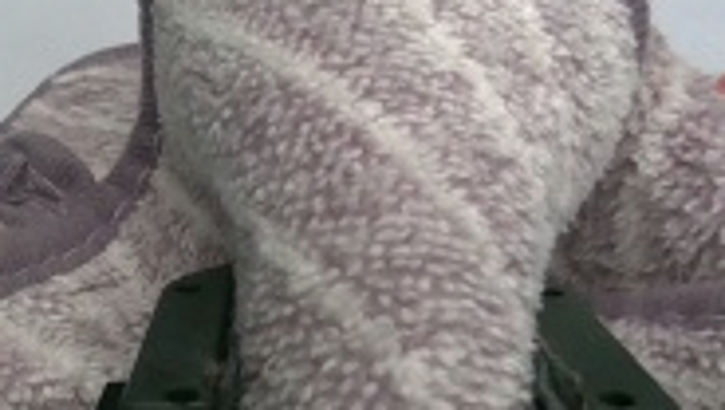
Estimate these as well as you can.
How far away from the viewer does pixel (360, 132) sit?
8.8 cm.

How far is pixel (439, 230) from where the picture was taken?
Somewhere near 8.3 cm.

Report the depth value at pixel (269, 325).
Estimated at 8.3 cm.

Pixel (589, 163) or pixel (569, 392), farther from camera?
pixel (589, 163)

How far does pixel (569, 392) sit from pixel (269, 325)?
It's about 2.9 cm.

